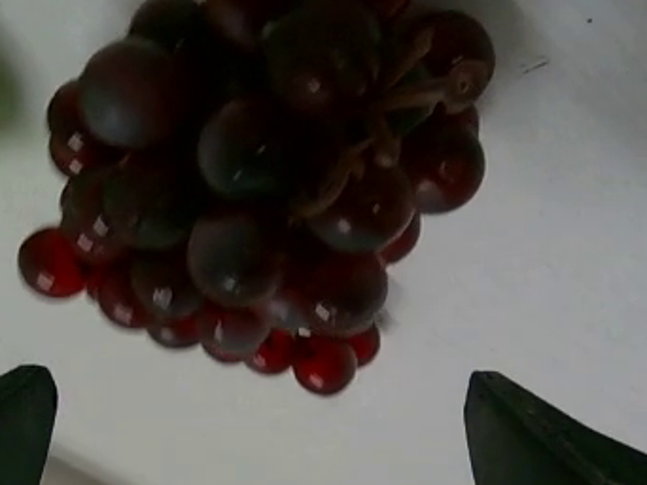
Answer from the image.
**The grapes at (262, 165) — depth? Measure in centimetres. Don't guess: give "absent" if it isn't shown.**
About 13.5 cm

